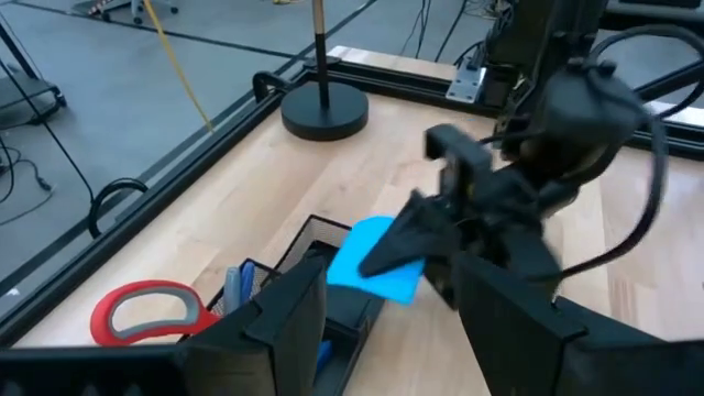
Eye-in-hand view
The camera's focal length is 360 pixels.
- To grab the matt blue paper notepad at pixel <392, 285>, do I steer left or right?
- It's right for the matt blue paper notepad at pixel <392, 285>.
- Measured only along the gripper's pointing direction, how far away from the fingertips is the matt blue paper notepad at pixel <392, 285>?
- It's 5.3 in.
